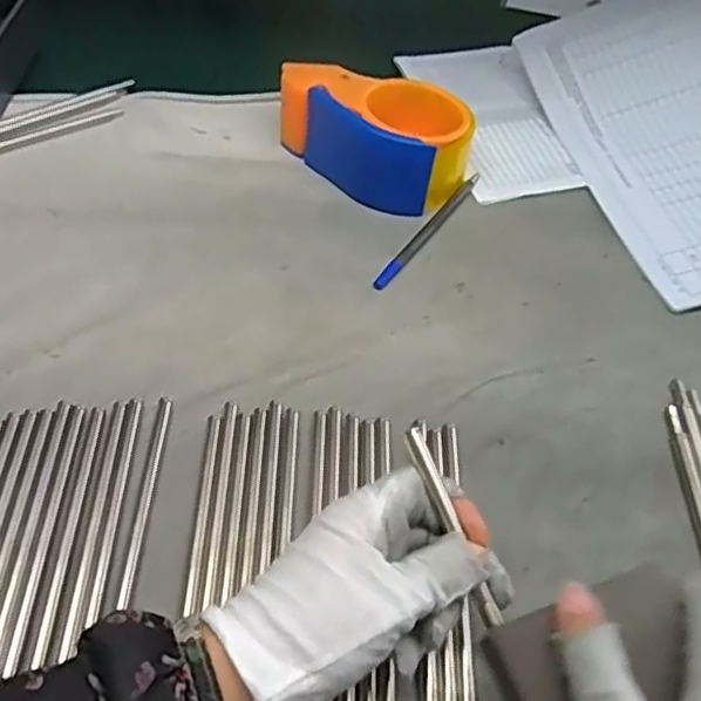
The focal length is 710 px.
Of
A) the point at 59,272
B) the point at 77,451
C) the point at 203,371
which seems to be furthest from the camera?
the point at 59,272

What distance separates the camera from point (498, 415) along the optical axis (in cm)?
39.4

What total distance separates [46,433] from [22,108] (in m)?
0.323

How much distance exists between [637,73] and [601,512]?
0.388 metres

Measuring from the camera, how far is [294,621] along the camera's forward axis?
0.246 m

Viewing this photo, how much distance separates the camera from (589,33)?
1.953 feet

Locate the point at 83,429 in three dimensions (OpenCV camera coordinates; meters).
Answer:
(-0.141, 0.042, 0.373)

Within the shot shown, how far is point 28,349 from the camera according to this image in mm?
410

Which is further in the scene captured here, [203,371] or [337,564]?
[203,371]

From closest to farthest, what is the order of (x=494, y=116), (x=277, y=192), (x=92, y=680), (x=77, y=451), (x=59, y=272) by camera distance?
(x=92, y=680) → (x=77, y=451) → (x=59, y=272) → (x=277, y=192) → (x=494, y=116)

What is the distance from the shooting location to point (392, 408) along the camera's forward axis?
1.286 ft

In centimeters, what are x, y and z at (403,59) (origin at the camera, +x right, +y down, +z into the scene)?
(4.9, -26.7, 64.9)

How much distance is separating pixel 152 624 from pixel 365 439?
0.506 ft

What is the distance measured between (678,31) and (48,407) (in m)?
0.556

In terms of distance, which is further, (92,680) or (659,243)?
(659,243)

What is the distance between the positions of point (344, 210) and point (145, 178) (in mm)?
145

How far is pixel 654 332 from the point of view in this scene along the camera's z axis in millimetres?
437

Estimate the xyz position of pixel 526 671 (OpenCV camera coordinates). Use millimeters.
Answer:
(60, 108, 239)

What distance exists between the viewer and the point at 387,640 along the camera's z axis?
0.819 ft

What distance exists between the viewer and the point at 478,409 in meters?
0.395

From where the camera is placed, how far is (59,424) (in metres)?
0.375

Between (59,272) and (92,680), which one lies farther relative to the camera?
(59,272)

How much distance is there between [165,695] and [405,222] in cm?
34.6
